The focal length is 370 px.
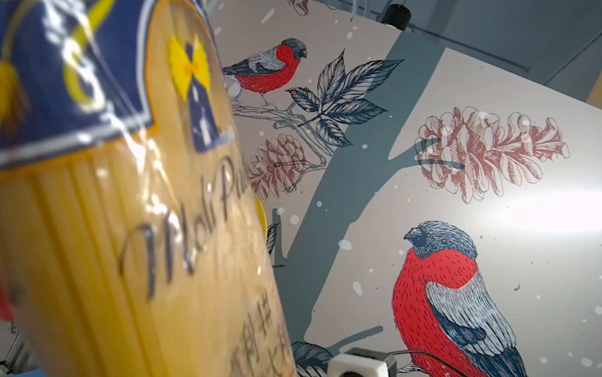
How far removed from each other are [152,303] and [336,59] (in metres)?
0.773

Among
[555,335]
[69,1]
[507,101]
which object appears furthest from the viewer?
[507,101]

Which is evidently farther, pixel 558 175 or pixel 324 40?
pixel 324 40

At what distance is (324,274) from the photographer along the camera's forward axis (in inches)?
28.34

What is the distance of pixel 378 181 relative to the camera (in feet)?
2.420

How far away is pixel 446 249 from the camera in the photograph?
71.3cm

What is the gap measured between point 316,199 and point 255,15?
398 mm

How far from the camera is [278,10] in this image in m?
0.814

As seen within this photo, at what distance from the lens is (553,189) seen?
718 mm

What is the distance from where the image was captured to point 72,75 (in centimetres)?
4.9

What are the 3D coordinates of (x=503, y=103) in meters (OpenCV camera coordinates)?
(0.350, -0.139, 0.743)

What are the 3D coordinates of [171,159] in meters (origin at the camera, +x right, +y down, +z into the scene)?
(-0.023, -0.005, 0.062)

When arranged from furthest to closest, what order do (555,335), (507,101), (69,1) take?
(507,101) > (555,335) > (69,1)

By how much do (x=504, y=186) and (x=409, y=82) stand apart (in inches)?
9.43

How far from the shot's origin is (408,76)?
0.762m

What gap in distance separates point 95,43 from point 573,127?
32.96 inches

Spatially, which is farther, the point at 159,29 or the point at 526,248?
the point at 526,248

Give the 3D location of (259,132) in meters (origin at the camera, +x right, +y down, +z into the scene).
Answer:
(-0.091, -0.107, 0.772)

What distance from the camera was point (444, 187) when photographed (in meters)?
0.728

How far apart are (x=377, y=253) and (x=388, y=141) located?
0.650ft

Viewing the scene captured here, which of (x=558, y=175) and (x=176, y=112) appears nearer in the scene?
(x=176, y=112)

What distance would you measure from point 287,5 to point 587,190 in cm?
63.0

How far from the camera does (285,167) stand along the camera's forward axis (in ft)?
2.478
